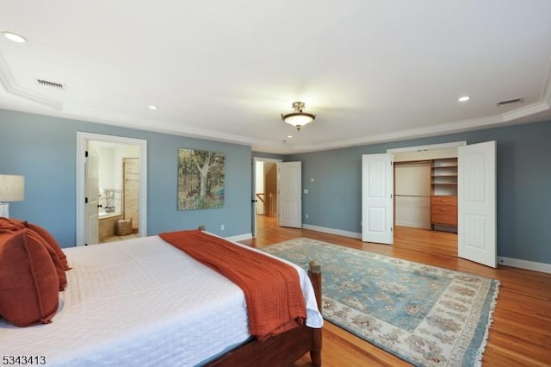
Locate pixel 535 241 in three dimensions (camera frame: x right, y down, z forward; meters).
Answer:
(4.09, 0.92, 3.71)

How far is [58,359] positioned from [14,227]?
4.08ft

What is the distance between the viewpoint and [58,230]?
3344 mm

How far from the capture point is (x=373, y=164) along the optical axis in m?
5.43

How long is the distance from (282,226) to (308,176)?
1747 millimetres

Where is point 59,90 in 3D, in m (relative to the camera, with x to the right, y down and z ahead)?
(-2.51, -1.08, 2.74)

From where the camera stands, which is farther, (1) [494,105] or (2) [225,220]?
(2) [225,220]

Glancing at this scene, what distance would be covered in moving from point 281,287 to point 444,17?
2087mm

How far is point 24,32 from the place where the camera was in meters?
1.69

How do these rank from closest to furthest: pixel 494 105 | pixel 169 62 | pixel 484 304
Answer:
1. pixel 169 62
2. pixel 484 304
3. pixel 494 105

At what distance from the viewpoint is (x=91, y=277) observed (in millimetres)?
1668

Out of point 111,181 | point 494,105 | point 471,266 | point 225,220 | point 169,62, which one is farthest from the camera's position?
point 111,181

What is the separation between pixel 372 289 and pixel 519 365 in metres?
1.35

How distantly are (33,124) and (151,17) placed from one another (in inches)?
117

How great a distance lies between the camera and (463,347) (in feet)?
6.29

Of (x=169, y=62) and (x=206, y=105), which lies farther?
(x=206, y=105)

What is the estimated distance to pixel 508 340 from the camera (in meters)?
2.01

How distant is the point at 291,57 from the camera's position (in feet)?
6.60

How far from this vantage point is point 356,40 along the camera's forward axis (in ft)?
5.83

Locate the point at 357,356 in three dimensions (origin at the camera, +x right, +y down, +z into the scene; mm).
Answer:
(652, 1369, 1867)

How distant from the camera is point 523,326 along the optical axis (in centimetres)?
221

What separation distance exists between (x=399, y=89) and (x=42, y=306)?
3.39 m

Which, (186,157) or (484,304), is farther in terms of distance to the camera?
(186,157)
